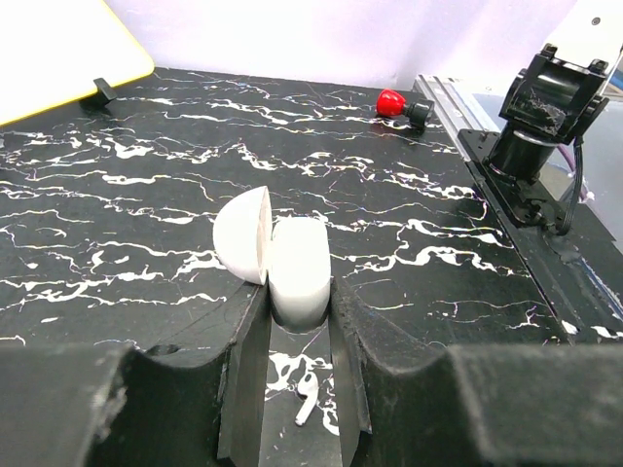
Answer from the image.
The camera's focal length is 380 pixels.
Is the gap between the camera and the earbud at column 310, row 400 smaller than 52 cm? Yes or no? Yes.
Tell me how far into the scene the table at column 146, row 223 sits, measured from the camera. Approximately 35.4 cm.
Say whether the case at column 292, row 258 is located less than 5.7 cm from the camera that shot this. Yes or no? No.
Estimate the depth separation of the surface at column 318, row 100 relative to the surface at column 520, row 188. Approximately 12.2 cm.
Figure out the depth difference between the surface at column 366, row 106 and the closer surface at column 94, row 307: Approximately 29.7 cm.
